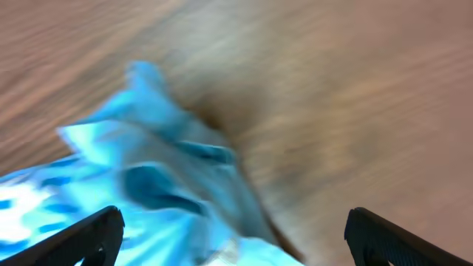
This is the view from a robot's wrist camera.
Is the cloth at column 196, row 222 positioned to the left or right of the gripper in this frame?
Left, that's it.
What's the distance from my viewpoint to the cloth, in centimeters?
It's roughly 16.3 cm from the lens.
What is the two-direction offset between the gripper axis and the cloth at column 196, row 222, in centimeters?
Shift 2.6 cm left and 5.3 cm down.
